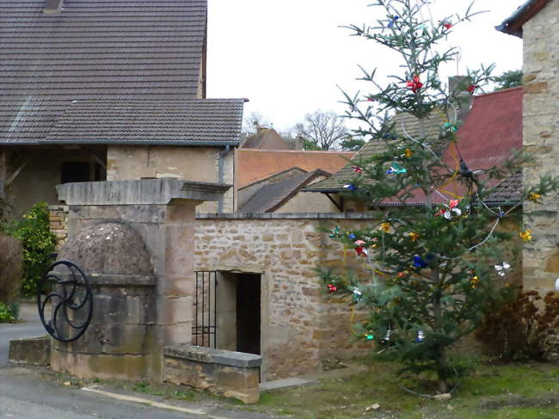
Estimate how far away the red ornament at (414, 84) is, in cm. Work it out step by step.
Edges: (406, 87), (419, 77)
True size ≈ 17.7 cm
Size in the image = √((419 − 406)² + (87 − 77)²) = 16 px
Focal length ≈ 700 px
Depth = focal length × true size / size in the image = 700 × 17.7 / 16 = 774.4 cm
